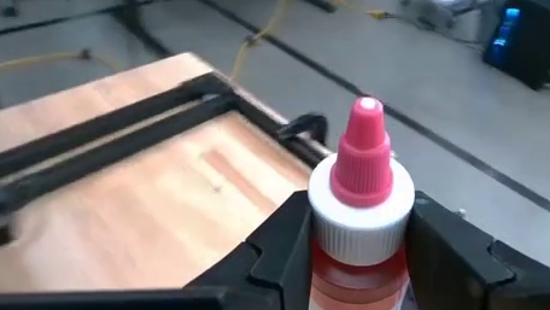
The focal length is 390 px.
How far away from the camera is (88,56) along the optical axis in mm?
2214

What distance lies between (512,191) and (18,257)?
5.901ft

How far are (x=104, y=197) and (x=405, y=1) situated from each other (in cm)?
320.5

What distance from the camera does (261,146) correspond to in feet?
1.773

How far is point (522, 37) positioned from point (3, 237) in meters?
2.688

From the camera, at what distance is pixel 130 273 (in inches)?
15.74

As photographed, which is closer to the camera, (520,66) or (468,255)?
(468,255)

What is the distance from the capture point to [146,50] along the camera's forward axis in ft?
7.563

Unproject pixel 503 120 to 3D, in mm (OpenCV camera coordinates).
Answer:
(1270, -193, 2010)

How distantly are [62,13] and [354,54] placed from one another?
6.051 ft

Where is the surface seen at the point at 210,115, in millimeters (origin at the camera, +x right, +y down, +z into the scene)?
(-91, -58, 576)

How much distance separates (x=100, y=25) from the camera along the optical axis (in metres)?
2.475

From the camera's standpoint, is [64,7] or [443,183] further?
[64,7]

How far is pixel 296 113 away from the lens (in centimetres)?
194.5

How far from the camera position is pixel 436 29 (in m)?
2.797

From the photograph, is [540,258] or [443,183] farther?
[443,183]

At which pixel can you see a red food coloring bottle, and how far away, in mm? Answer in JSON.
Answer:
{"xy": [356, 238], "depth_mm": 89}

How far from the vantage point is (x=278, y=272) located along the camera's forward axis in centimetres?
6.4
